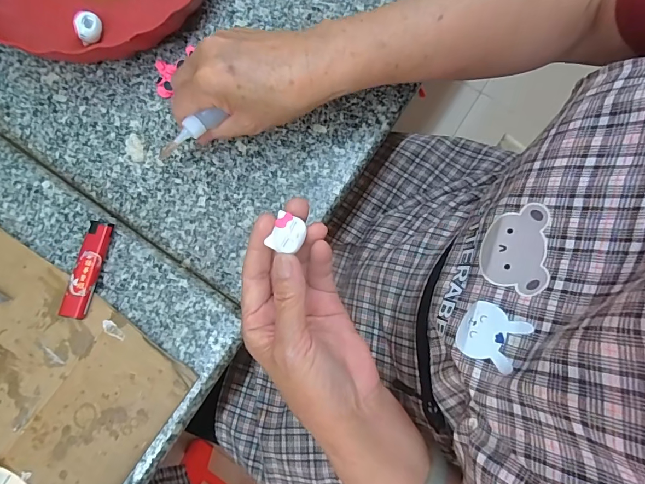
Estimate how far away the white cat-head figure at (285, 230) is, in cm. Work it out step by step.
Endpoints: (296, 216), (278, 253)
Actual size ≈ 2.6 cm
Size in pixels = √((296 − 278)² + (253 − 216)²) = 41 px
Focal length ≈ 380 px
Distance from the camera = focal length × actual size / size in pixels = 380 × 2.6 / 41 = 24.1 cm
